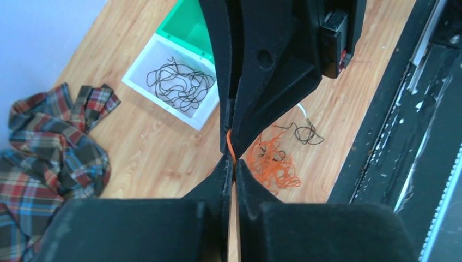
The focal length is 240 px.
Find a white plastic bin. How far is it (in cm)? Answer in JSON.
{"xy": [160, 49], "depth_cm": 48.8}
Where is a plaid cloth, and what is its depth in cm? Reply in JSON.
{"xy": [55, 171], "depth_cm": 50.0}
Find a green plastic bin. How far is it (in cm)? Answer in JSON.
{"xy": [182, 28], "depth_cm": 52.4}
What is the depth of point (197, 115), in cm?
45.7
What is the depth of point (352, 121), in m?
0.441
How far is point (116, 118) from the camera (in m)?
0.541
